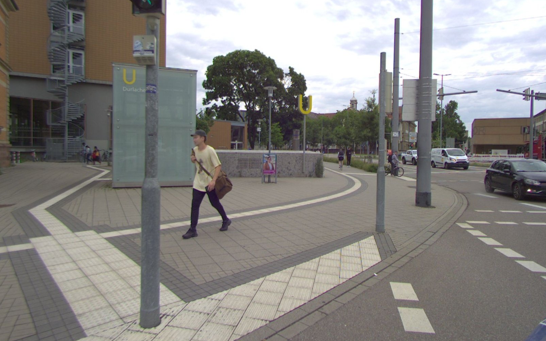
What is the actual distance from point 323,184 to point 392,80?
8244 millimetres

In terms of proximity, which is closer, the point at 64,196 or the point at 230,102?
the point at 64,196

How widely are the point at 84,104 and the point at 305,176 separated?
84.1 ft

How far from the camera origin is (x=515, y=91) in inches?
958

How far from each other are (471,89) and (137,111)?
75.4ft

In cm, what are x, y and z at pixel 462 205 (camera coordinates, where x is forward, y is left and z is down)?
(1043, -587, 103)

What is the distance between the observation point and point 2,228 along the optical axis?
5960 millimetres

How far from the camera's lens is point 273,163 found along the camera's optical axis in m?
15.0

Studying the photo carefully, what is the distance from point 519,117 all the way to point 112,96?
6937 cm

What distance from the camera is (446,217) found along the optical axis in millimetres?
8285

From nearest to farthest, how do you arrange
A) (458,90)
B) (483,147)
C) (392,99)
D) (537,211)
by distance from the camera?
(392,99), (537,211), (458,90), (483,147)

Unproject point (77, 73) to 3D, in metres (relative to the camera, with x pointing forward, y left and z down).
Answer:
(30.85, 17.84, -8.51)

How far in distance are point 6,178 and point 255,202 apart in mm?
11976

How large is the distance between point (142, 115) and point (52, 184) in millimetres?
4993

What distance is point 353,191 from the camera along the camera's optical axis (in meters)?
12.5

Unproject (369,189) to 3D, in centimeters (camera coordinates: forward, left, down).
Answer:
(1370, -393, 73)

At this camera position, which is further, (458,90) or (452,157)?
(452,157)

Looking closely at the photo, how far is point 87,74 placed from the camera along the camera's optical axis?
32.8 metres

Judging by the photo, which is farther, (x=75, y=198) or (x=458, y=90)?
(x=458, y=90)

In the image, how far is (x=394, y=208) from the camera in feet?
30.5

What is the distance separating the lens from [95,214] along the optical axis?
7219 millimetres

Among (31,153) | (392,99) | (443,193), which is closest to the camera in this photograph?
(392,99)

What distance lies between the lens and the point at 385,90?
21.7 feet
